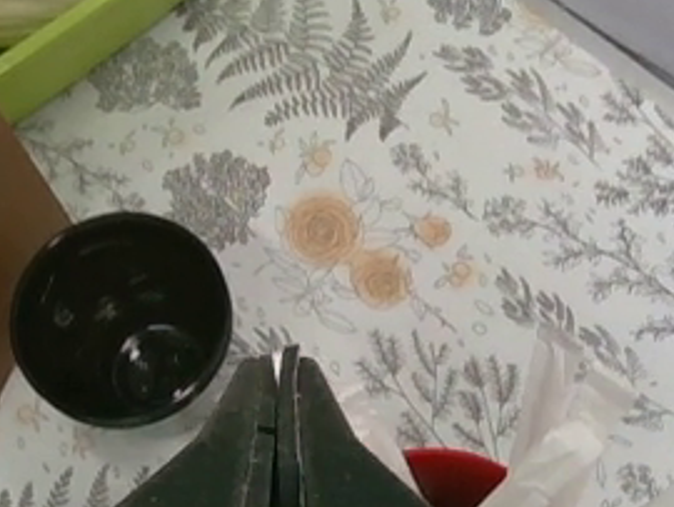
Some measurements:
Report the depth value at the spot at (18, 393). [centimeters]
48.6
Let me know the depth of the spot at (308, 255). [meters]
0.512
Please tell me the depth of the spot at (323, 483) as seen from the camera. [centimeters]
9.5
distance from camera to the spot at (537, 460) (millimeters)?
269
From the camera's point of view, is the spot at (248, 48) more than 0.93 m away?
No
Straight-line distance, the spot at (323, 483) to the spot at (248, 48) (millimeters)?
487
